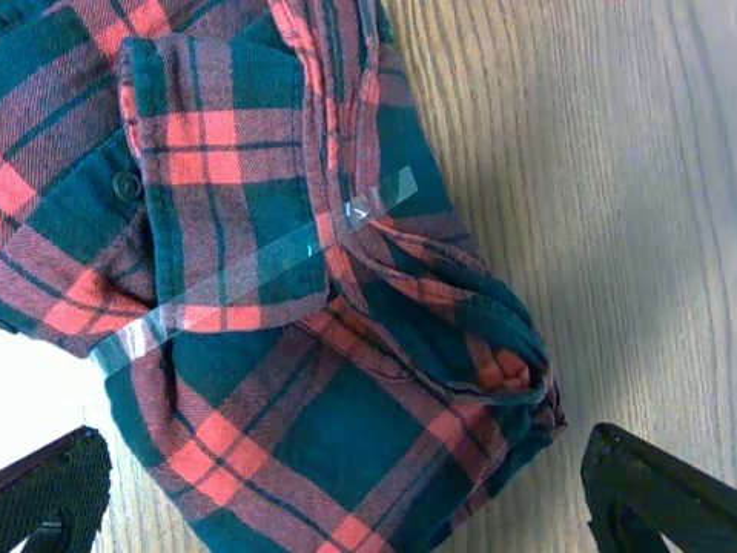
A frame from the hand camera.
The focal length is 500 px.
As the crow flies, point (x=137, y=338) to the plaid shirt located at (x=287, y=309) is 6 cm.
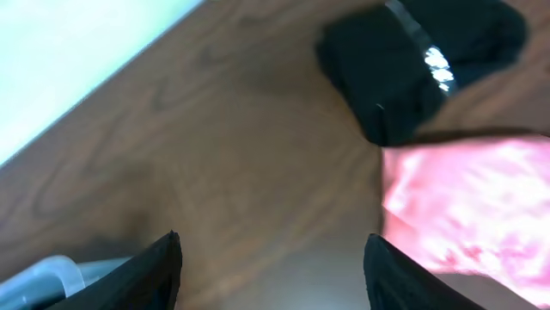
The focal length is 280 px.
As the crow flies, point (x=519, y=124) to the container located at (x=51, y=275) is 46 cm.
